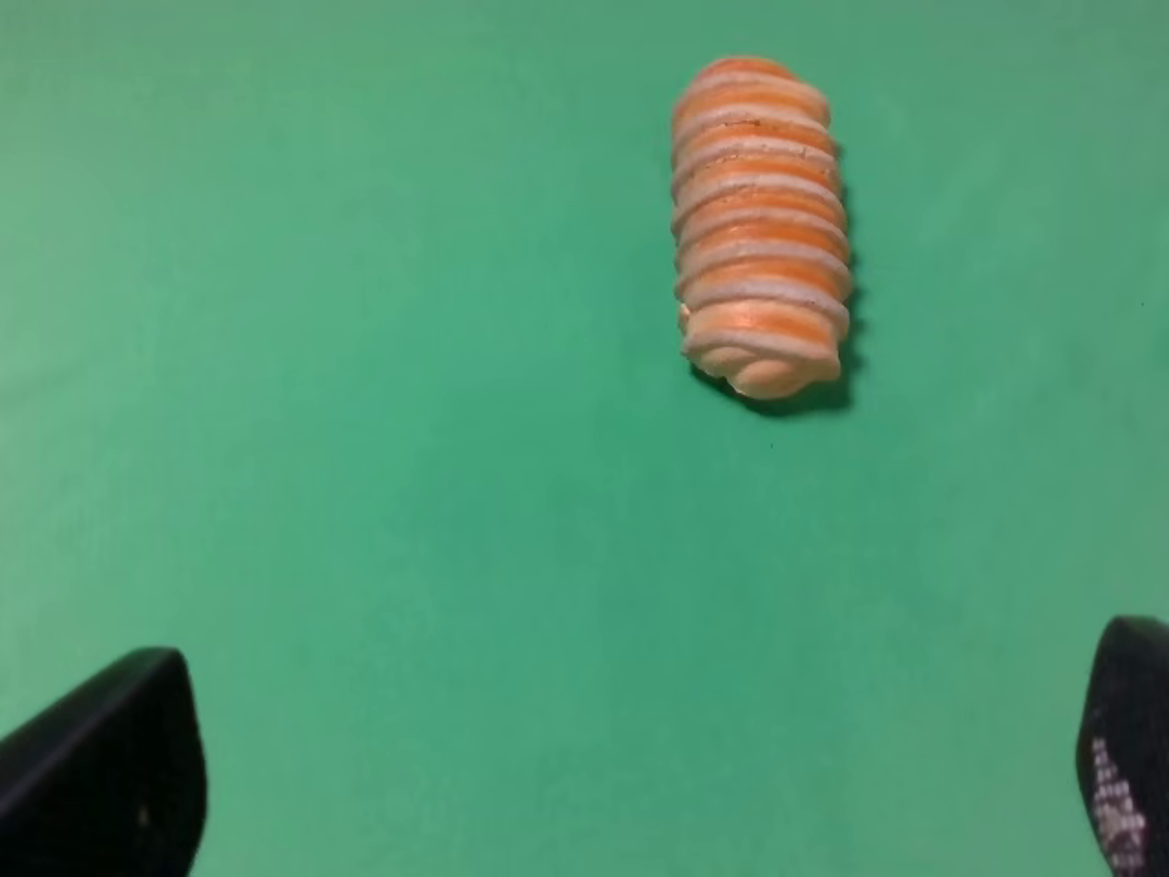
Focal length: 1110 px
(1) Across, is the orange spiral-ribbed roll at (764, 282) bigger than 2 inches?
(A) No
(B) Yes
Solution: B
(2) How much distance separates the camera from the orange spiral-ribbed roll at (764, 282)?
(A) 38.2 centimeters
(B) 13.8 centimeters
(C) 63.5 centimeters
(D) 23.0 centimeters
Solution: A
